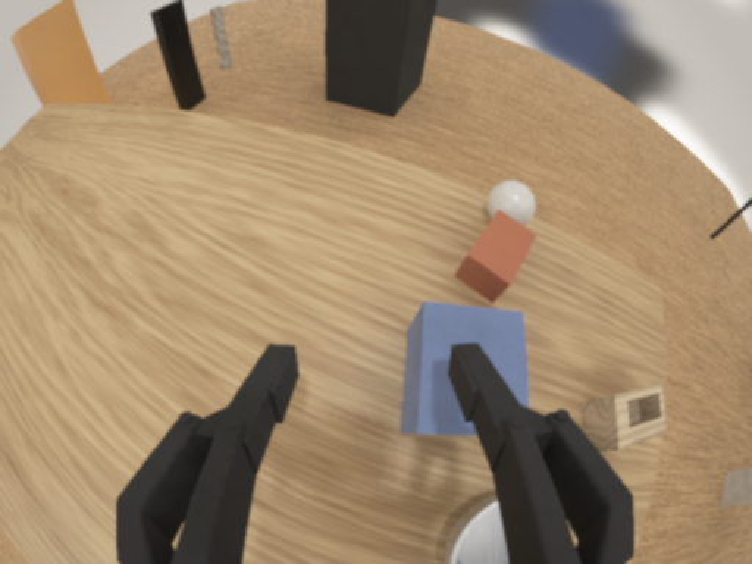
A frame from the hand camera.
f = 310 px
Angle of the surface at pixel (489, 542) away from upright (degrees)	90
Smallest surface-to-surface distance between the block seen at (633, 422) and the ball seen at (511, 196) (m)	0.153
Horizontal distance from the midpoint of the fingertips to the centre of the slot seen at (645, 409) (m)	0.206
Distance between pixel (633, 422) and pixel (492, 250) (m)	0.188
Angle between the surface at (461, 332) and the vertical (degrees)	90
